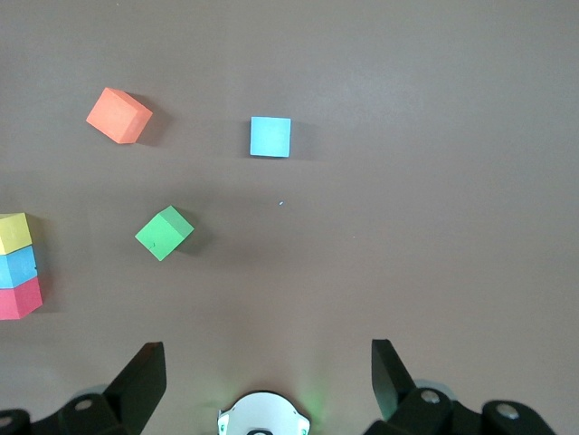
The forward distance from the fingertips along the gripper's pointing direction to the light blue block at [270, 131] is 39.6 cm.
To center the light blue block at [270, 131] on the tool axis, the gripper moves 1.9 cm to the left and 14.9 cm up.
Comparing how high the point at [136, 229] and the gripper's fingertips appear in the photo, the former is higher.
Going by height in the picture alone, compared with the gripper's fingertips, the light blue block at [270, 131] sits higher.
